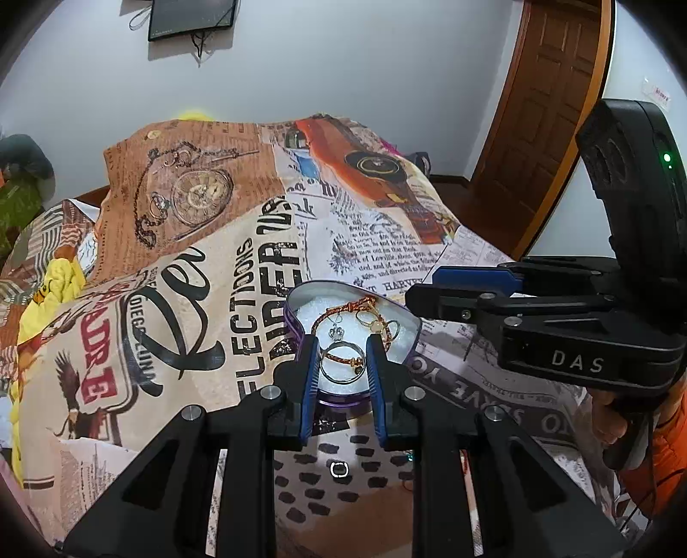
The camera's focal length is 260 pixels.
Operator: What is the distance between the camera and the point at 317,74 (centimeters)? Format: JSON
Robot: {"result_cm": 107.6}
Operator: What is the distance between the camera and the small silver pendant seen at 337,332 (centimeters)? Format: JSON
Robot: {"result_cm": 18.3}
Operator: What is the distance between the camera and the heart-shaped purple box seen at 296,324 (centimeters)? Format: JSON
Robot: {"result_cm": 17.0}
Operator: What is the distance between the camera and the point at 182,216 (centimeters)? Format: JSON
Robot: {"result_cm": 40.5}
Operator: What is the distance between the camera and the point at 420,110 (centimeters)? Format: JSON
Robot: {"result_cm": 144.7}
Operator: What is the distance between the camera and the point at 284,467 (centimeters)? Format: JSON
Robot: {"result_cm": 12.3}
